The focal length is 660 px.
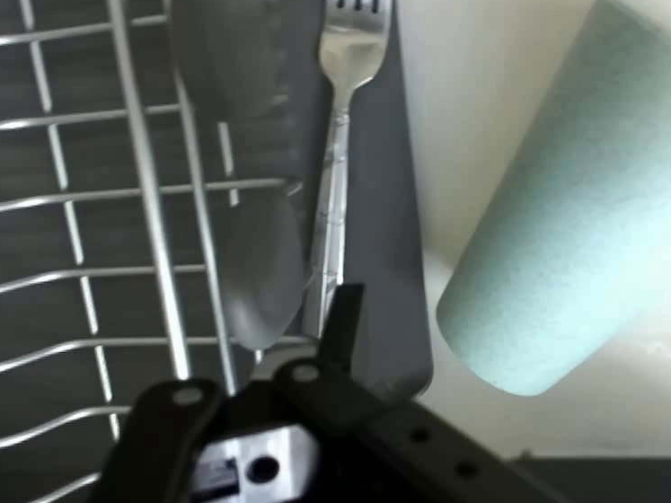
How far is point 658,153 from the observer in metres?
0.17

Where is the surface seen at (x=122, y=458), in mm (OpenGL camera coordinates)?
(-29, -29, -99)

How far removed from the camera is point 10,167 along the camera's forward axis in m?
0.30

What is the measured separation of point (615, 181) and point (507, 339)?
0.230 ft

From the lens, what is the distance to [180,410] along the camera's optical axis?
0.11m

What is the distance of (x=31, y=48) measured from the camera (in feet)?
0.92

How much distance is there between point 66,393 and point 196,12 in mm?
226

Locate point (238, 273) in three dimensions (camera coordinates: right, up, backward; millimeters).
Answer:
(-23, -5, -164)

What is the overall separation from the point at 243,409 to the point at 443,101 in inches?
7.16

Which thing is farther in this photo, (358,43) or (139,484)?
(358,43)

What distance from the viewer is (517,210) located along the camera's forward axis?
8.34 inches

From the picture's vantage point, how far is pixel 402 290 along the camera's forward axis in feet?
0.92

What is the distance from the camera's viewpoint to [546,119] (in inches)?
8.04

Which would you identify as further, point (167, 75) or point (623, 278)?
point (167, 75)

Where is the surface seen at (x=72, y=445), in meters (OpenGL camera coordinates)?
(-0.122, -0.091, -0.333)

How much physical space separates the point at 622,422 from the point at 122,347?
0.22m

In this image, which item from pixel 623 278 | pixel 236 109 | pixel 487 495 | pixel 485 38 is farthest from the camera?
pixel 485 38

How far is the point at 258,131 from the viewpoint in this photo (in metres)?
0.28

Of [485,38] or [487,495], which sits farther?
[485,38]

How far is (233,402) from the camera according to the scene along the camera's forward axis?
11.9 centimetres

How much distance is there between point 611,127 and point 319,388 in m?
0.12

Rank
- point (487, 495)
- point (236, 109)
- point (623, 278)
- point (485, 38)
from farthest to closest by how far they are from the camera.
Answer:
point (485, 38), point (623, 278), point (236, 109), point (487, 495)

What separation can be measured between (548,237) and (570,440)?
0.13 metres
